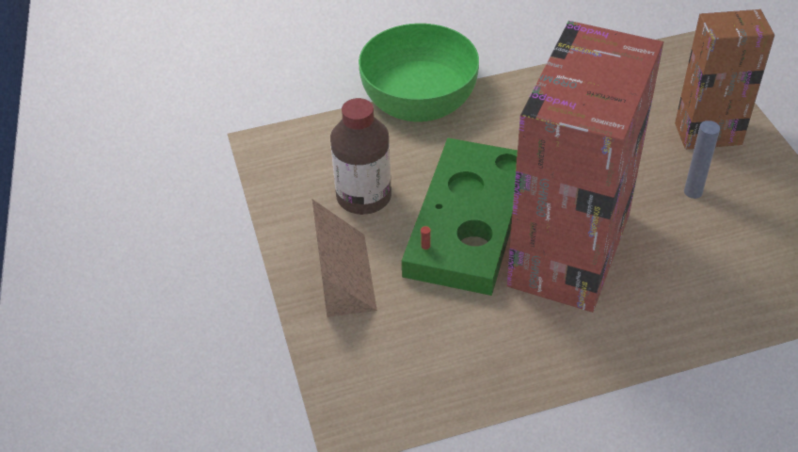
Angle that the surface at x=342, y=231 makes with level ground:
52 degrees
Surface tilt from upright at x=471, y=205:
90 degrees
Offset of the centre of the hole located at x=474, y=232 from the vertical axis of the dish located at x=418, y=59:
0.240m
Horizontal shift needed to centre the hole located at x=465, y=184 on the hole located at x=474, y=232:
0.065m
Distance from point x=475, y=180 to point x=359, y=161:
0.130m
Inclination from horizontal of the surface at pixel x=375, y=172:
90 degrees
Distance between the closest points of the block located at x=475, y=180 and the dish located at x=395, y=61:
0.041m
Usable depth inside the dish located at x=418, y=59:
0.043m
